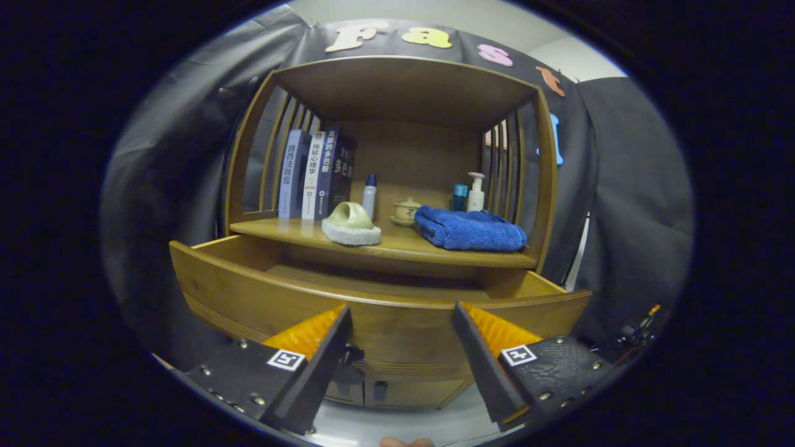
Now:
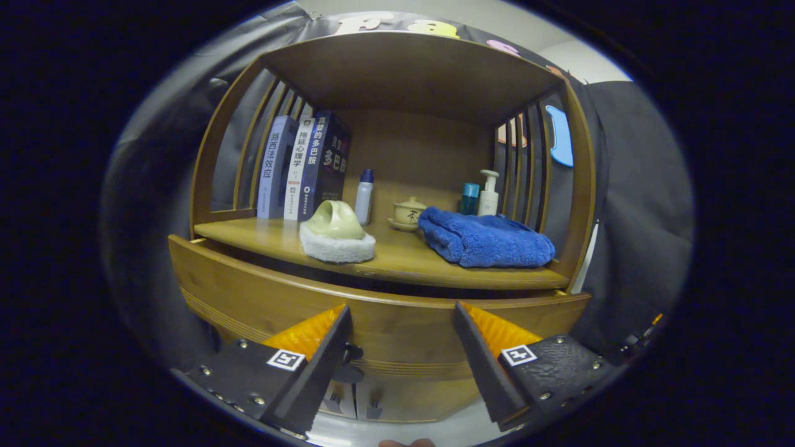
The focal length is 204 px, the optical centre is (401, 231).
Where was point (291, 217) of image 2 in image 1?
[308, 217]
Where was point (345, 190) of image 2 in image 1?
[352, 193]
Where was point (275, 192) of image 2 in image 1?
[294, 196]
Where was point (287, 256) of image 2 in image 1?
[313, 243]
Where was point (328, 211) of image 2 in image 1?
[345, 210]
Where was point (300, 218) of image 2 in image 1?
[317, 217]
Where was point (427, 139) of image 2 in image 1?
[422, 146]
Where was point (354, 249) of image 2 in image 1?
[367, 235]
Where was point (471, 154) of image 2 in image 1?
[461, 157]
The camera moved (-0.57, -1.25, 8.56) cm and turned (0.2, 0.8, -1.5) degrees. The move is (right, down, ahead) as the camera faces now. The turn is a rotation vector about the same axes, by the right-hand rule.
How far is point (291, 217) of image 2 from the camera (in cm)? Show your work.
In image 1: (308, 217)
Lens distortion: too large to triangulate
Estimated depth ≈ 37.7 cm
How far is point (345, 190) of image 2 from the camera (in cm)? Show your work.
In image 1: (352, 193)
Lens distortion: too large to triangulate
Estimated depth ≈ 52.9 cm
